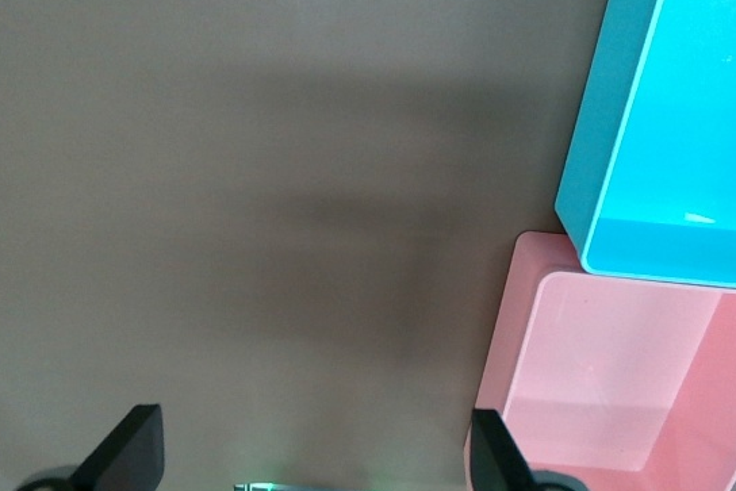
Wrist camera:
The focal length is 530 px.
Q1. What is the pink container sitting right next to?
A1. The bright blue bin

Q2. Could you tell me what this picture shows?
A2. Two open plastic bins, one bright blue and one pink, sit on a plain greyish-brown surface, with two dark gripper fingers and a sliver of something shiny and greenish at the bottom edge.

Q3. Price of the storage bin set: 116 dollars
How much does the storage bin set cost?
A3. The storage bin set costs 116 dollars.

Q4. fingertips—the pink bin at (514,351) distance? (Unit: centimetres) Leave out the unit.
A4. 34.3

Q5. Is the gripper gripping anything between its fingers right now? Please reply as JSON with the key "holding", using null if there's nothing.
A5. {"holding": null}

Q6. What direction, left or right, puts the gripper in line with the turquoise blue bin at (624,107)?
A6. right

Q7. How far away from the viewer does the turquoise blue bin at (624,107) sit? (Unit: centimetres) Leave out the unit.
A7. 36.2

